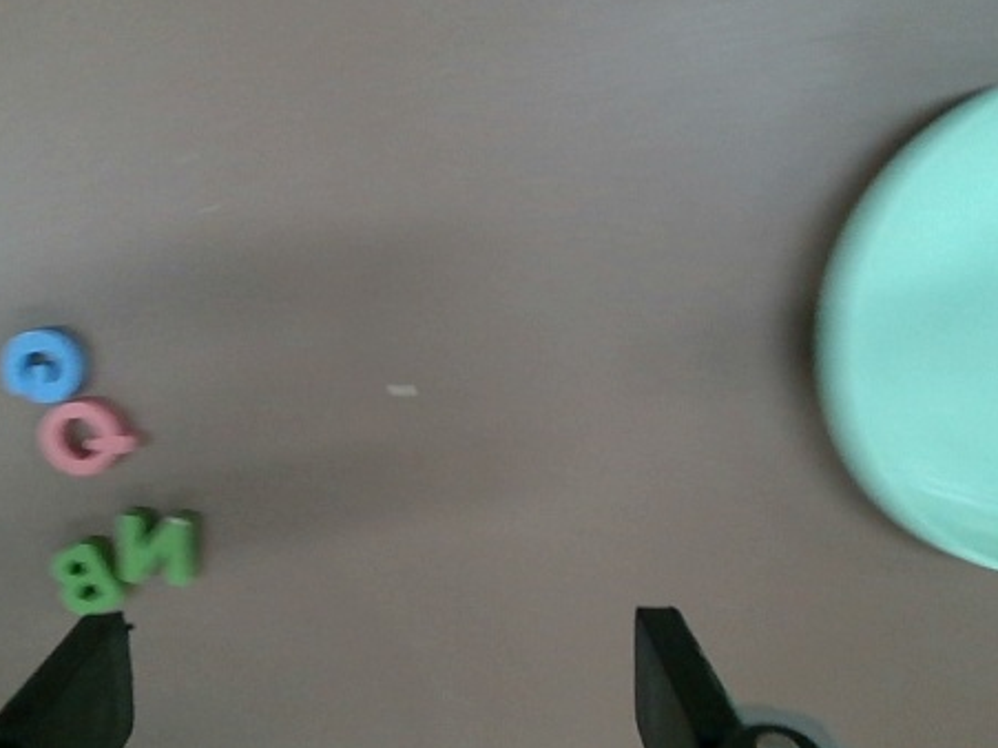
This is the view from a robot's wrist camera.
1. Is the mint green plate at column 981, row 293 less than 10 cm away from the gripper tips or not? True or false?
False.
